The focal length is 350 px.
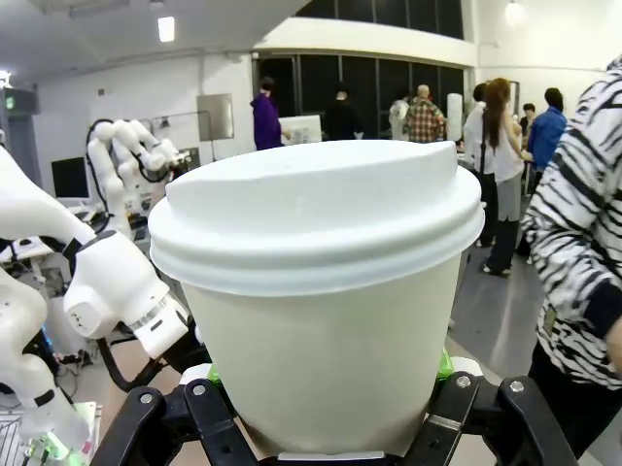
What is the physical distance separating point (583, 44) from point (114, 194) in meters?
6.63

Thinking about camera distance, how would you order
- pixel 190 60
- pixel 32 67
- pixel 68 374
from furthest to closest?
pixel 190 60
pixel 32 67
pixel 68 374

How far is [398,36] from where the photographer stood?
622.3cm

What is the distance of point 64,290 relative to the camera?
76.85 inches

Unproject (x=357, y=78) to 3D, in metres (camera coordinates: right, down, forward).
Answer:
(0.891, -3.169, 6.393)

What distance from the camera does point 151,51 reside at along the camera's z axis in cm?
490.1

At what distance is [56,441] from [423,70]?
7.99m

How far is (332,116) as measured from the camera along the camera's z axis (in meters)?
4.27

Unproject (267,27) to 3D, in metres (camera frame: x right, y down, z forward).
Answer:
(-0.603, -2.930, 4.248)

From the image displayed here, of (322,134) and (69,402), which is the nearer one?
(69,402)

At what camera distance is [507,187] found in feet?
8.20

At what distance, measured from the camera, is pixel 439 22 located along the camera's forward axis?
6347 mm

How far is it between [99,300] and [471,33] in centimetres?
868.2

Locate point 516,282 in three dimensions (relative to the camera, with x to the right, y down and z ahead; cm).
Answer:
(173.0, 36.1, 263.3)

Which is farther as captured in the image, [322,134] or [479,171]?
[322,134]

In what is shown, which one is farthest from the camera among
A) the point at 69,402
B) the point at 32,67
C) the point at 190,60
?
the point at 190,60

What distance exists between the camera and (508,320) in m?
2.16

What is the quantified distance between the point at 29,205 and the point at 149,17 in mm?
3684

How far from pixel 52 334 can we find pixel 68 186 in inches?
50.56

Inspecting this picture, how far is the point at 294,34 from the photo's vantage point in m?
5.67

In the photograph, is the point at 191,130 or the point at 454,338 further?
the point at 191,130

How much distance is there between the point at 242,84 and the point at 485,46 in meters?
5.23

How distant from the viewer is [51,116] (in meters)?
4.84
